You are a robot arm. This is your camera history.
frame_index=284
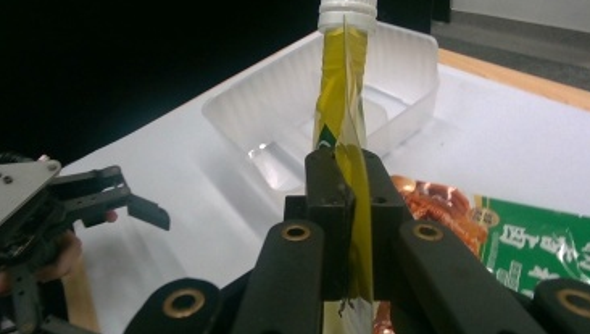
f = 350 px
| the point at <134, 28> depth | 113.6 cm |
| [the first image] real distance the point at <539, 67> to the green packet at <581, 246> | 149.5 cm |
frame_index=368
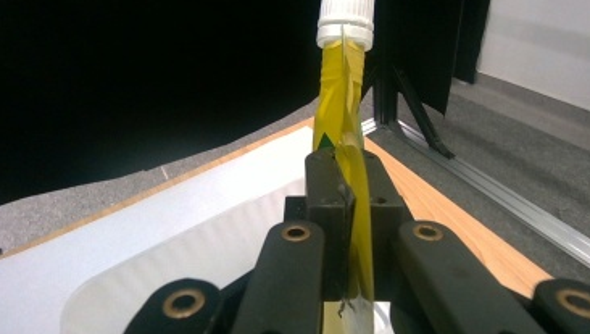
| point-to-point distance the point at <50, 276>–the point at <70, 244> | 4.4 cm |
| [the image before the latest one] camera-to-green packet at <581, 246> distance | 25.4 cm |
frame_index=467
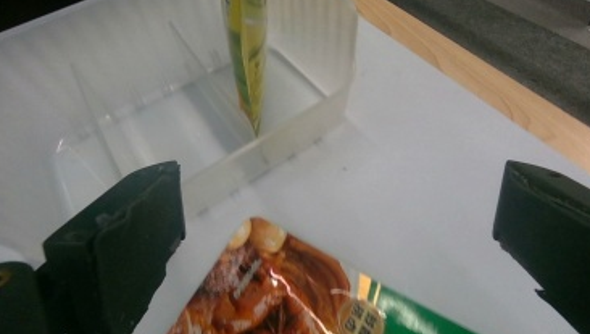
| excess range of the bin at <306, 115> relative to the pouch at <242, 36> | 5.1 cm |
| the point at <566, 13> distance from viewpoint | 128.7 cm |
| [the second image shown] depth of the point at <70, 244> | 44.7 cm |
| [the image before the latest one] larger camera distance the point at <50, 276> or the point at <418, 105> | The point at <418, 105> |
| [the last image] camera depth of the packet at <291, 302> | 20.1 cm |
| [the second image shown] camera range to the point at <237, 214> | 31.9 cm |
